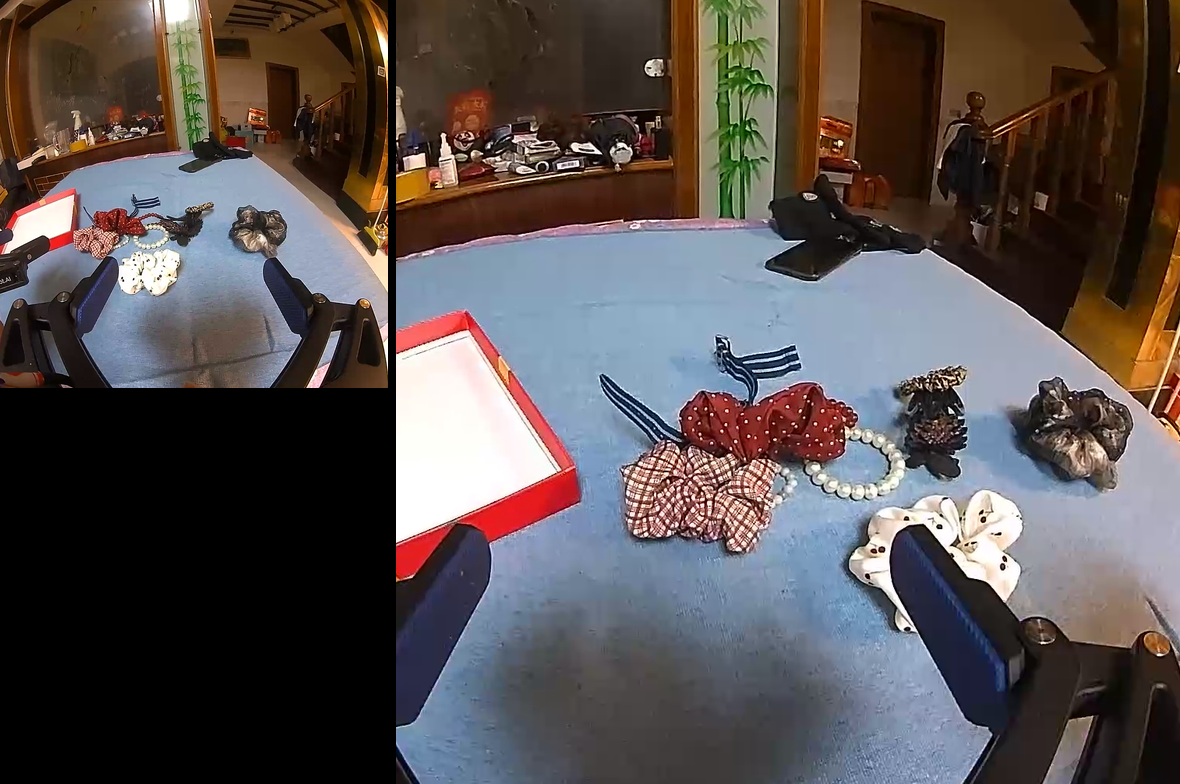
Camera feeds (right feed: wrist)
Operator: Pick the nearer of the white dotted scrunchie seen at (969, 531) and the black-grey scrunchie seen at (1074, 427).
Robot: The closer one is the white dotted scrunchie.
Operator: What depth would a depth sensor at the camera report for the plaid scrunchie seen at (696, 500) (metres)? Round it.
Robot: It's 0.24 m away.
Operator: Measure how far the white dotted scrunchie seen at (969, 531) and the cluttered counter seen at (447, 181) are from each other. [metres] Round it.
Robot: That's roughly 0.98 m.
